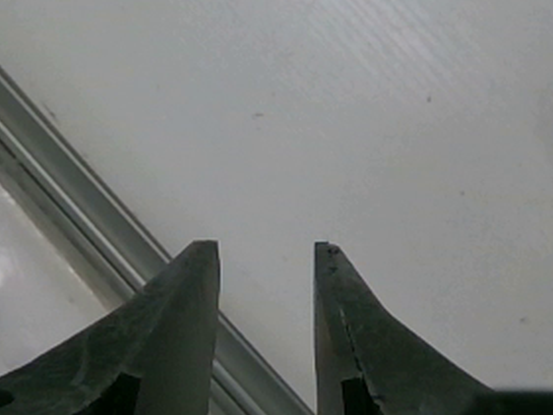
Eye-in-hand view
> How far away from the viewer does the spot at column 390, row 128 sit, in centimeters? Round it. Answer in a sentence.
The estimated depth of the spot at column 390, row 128 from the camera is 32 centimetres.
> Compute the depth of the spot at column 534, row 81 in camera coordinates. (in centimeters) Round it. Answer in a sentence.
Seen from the camera, the spot at column 534, row 81 lies at a depth of 28 centimetres.
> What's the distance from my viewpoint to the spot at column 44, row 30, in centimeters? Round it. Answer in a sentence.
Looking through the camera, the spot at column 44, row 30 is about 40 centimetres away.
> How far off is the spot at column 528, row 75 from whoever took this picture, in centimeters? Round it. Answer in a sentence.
The spot at column 528, row 75 sits 28 centimetres from the camera.
